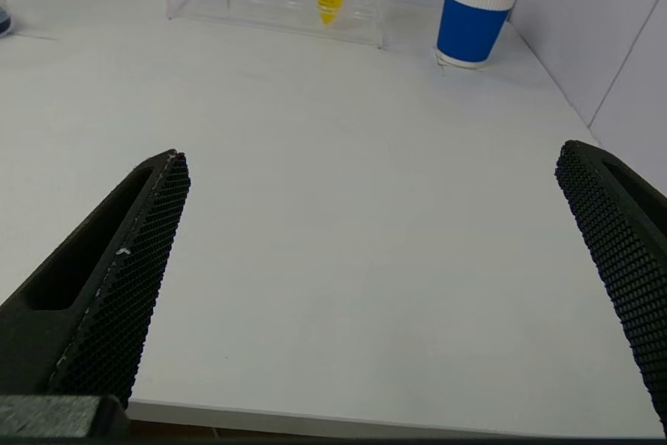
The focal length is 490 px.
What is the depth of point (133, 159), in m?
0.33
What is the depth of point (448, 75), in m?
0.51
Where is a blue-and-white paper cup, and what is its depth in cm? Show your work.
Location: (479, 3)
Endpoints: (442, 11), (503, 22)
Apparent span = √((503 - 442)² + (22 - 11)²) = 62 px
Physical span ≈ 6.2 cm
Depth = focal length · physical span / apparent span = 490 · 6.2 / 62 = 49.0 cm
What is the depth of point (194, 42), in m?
0.48
